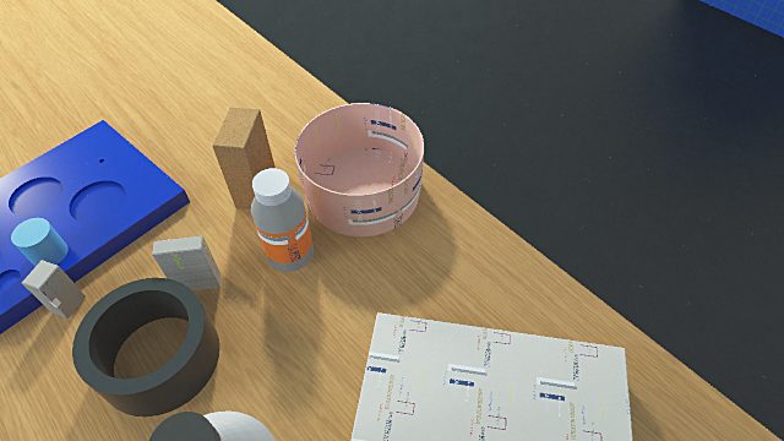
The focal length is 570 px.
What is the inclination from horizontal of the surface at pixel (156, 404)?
90 deg
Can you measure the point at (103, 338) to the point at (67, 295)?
3 inches
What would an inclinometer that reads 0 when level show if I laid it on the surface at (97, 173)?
0 deg
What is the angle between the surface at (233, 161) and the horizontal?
90 deg
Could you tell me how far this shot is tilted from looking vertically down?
38 deg
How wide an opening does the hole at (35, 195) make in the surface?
2 inches
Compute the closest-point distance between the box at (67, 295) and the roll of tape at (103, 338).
2 inches
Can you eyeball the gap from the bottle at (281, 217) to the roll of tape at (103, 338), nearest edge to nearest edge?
3 inches
